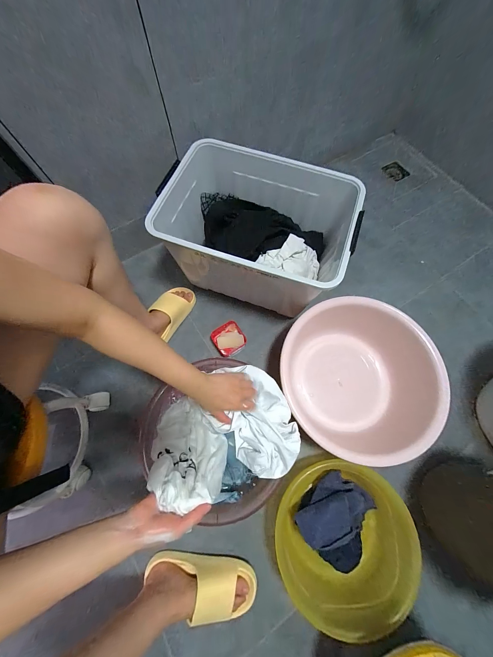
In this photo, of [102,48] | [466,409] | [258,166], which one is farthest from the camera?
[466,409]

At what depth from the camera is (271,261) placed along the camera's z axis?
0.55 meters

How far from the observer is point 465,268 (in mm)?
808

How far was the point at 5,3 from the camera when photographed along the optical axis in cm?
31.9

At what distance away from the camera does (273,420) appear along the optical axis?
1.682ft

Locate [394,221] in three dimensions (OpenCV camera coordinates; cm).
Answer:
(56.3, -40.8, 88.3)

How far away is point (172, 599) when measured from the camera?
1.472 ft

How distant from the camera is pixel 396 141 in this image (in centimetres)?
95.3

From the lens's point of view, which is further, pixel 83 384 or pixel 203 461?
pixel 83 384

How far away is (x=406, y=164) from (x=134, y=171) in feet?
3.43

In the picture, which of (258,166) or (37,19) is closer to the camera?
(37,19)

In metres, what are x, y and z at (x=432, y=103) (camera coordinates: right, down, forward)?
(0.682, -0.826, 0.851)

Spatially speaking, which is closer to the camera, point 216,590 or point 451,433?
point 216,590

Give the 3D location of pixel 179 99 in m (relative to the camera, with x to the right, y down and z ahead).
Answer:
(-0.152, -0.518, 0.525)

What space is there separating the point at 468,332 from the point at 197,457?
2.805 ft

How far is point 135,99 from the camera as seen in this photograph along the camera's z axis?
0.49 m

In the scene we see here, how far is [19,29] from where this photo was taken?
0.35 metres

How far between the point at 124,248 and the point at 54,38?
0.46 m

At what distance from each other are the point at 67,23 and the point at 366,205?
91.5 centimetres

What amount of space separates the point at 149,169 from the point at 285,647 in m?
1.19

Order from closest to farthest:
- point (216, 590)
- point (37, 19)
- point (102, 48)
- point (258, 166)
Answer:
1. point (37, 19)
2. point (102, 48)
3. point (216, 590)
4. point (258, 166)

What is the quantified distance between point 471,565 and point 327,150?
137.1 cm

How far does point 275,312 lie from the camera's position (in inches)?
28.47
